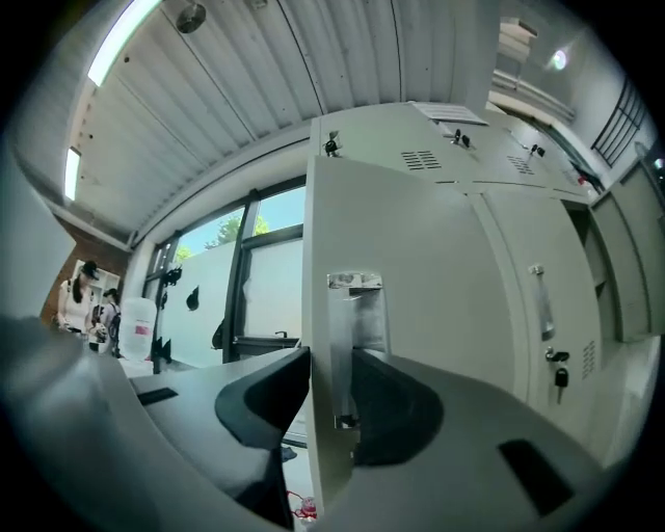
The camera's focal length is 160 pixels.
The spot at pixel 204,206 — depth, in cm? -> Approx. 160.7 centimeters.
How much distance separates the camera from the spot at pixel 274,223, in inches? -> Approx. 52.6 inches.
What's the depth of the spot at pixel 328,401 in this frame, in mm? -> Approx. 94 millimeters.
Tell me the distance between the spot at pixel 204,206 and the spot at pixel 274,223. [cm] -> Approx. 123.5 centimeters.
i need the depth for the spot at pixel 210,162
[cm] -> Approx. 135.3 centimeters.
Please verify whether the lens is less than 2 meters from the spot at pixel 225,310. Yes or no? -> Yes.
